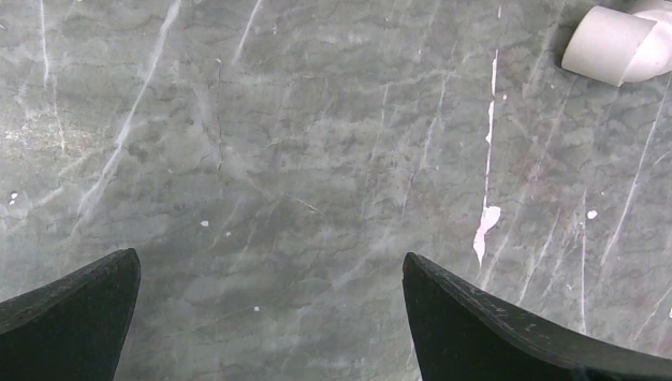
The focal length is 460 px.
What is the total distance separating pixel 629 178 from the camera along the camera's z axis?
1.022 ft

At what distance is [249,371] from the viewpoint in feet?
0.655

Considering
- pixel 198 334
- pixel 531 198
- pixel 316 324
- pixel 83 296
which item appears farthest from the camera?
pixel 531 198

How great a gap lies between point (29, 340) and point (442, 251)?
20.1cm

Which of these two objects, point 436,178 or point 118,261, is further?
point 436,178

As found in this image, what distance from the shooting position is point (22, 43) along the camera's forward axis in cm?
15.9

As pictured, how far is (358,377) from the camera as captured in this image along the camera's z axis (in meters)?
0.225

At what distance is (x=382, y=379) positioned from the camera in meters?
0.231

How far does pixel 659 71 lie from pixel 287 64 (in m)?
0.192

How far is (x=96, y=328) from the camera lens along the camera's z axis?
108 millimetres

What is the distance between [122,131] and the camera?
0.175 meters

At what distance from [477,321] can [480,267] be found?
0.550 ft

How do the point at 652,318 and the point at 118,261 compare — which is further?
the point at 652,318

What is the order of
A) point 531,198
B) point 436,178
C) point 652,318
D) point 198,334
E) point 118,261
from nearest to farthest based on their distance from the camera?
point 118,261
point 198,334
point 436,178
point 531,198
point 652,318

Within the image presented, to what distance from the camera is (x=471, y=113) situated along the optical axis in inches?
9.96

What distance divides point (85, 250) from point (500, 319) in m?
0.149

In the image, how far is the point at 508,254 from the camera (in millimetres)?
266

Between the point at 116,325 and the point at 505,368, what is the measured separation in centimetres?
9.9

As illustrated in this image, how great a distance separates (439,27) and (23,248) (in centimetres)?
21.4

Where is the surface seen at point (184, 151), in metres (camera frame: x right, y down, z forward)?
(-0.063, -0.016, 0.186)

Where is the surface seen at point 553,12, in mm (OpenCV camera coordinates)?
(122, -101, 278)

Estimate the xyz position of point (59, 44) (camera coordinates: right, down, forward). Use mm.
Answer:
(-103, -55, 164)

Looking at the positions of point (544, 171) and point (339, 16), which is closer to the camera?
point (339, 16)
